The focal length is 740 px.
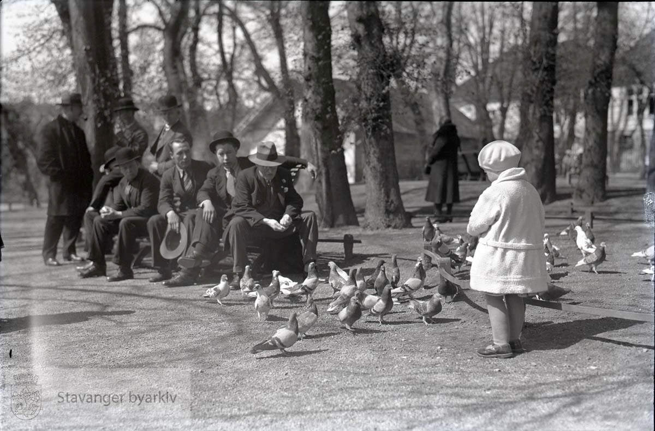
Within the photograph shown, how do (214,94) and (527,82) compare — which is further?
(214,94)

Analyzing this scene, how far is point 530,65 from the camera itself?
13570 millimetres

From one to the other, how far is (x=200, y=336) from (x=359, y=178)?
215 inches

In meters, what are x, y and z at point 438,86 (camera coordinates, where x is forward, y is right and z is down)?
(11.26, 1.68, -1.95)

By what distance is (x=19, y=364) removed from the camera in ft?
17.5

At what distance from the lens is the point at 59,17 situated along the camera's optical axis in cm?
1374

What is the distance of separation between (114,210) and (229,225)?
2106 millimetres

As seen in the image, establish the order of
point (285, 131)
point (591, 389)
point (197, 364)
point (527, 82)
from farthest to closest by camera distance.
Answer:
point (527, 82)
point (285, 131)
point (197, 364)
point (591, 389)

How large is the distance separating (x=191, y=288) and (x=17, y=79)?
16.1 meters

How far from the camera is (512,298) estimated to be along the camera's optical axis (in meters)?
4.89

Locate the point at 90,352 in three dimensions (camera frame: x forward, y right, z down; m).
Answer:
(5.54, -1.76, 1.02)

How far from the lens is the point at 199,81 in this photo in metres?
22.5

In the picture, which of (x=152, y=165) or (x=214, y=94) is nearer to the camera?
(x=152, y=165)

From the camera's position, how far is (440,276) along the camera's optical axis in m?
6.38

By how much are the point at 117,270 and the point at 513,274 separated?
230 inches

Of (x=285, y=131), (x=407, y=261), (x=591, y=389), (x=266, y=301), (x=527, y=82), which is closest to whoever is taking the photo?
(x=591, y=389)

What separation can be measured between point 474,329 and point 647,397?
5.51 ft

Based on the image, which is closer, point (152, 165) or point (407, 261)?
point (407, 261)

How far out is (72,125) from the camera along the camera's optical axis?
10273 millimetres

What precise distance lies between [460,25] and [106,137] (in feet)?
56.6

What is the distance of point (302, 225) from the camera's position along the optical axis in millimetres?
7711

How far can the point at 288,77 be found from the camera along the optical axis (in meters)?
11.6

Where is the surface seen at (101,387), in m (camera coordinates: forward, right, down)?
(4.71, -1.43, 1.09)
